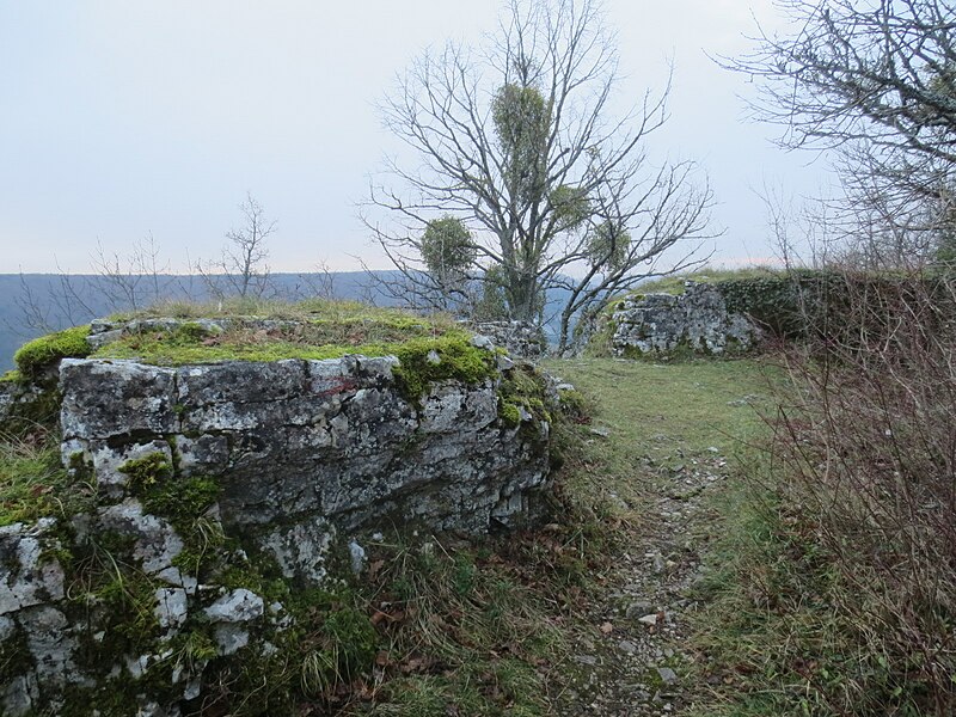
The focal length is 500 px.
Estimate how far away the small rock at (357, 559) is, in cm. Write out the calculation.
Edge pixels: (355, 540), (360, 572)
Real size ~ 20.2 cm
Size in the image = sqrt((360 - 355)**2 + (572 - 540)**2) = 32 px
Depth = focal length * real size / size in the image = 500 * 20.2 / 32 = 315.6 cm
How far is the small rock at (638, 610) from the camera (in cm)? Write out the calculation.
Edge pixels: (625, 616), (655, 606)
Real size ~ 21.8 cm
Size in the image = sqrt((655 - 625)**2 + (616 - 606)**2) = 32 px
Depth = focal length * real size / size in the image = 500 * 21.8 / 32 = 340.6 cm
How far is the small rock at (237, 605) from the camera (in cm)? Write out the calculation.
Edge pixels: (203, 609), (263, 602)
Real size ~ 30.2 cm
Size in the image = sqrt((263 - 203)**2 + (609 - 602)**2) = 60 px
Depth = focal length * real size / size in the image = 500 * 30.2 / 60 = 251.7 cm
